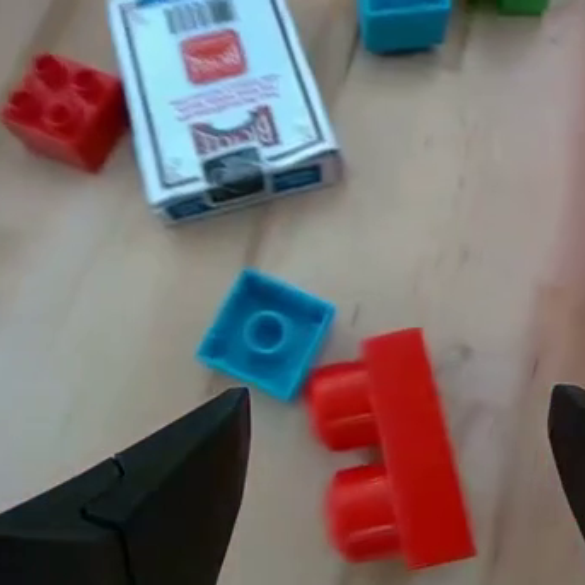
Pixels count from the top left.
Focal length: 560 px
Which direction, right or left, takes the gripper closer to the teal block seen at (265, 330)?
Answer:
left
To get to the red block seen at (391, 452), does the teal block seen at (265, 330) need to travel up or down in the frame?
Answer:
down
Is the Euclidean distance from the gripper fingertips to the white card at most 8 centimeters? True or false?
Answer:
false
